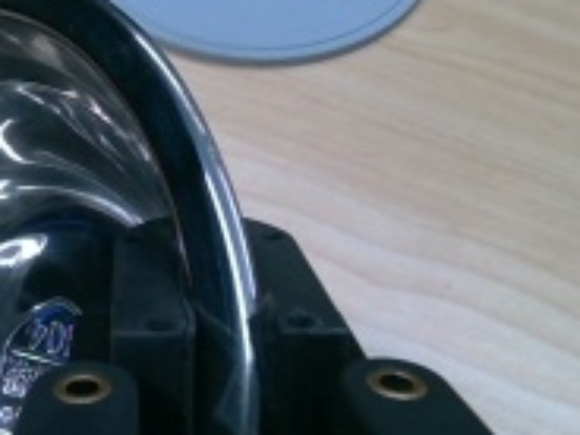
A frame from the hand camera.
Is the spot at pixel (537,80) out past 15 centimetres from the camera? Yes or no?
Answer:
Yes.
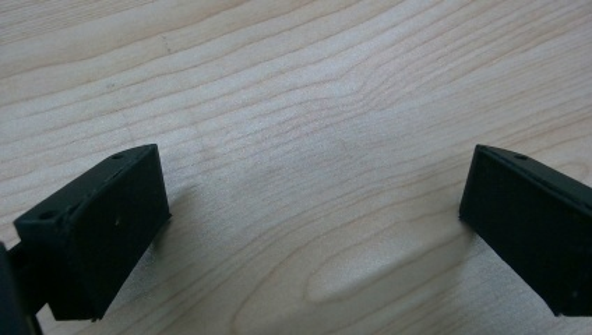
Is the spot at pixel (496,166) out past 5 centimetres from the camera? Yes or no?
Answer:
Yes.
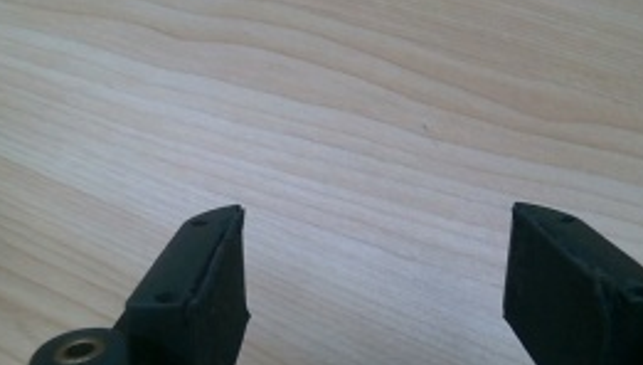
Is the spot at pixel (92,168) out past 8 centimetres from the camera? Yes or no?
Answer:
Yes.
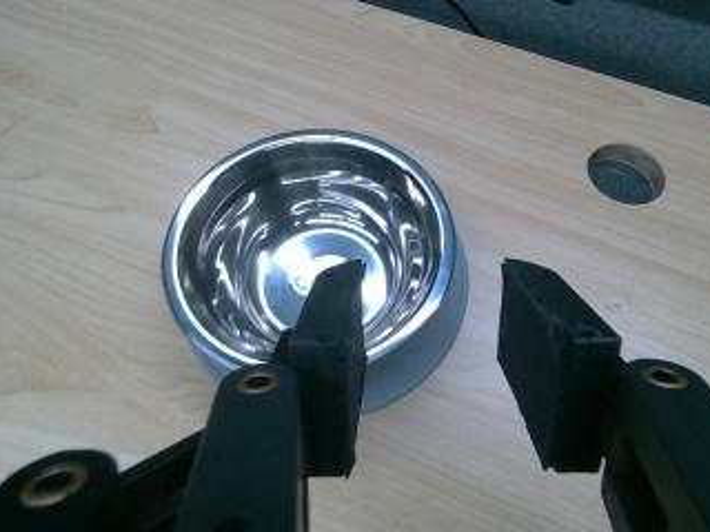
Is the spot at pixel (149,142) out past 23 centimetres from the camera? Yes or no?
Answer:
Yes.
